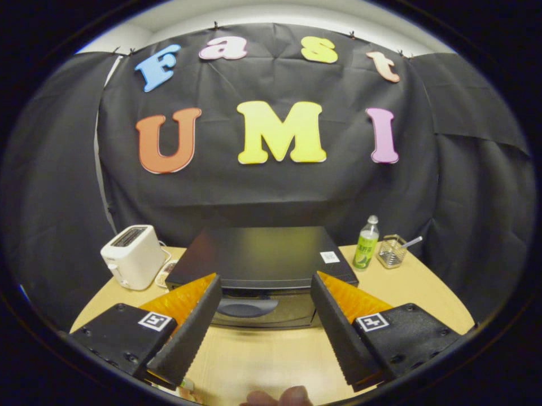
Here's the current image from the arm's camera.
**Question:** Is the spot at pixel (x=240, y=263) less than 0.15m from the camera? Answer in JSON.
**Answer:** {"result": false}

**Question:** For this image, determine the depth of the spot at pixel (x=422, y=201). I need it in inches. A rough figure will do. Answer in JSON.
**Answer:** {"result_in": 29}

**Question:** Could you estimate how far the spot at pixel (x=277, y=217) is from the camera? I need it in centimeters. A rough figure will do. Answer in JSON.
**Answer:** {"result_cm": 72}

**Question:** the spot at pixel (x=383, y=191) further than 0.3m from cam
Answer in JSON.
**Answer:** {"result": true}

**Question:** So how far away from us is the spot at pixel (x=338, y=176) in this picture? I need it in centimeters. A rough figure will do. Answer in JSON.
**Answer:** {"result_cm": 71}

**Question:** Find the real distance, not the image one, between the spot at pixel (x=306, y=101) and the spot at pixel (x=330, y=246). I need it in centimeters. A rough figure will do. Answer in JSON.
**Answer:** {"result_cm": 68}

